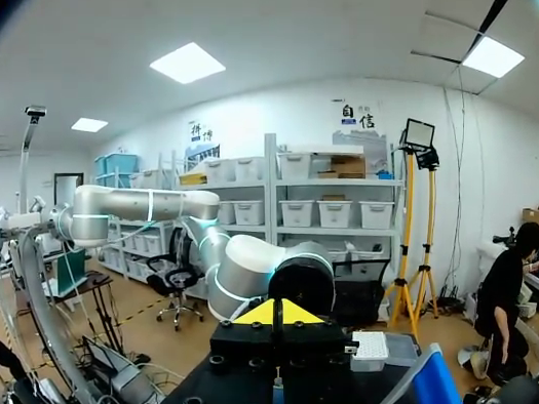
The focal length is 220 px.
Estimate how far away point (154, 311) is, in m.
2.044
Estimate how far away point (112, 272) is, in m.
3.026
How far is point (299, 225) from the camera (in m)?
1.884
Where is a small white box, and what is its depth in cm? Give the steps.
Location: (297, 211)
Edge pixels: (282, 214), (311, 214)
Apparent size = 311 - 282 = 29 px
Physical size ~ 24.8 cm
Depth = focal length * physical size / apparent size = 220 * 24.8 / 29 = 188.1 cm
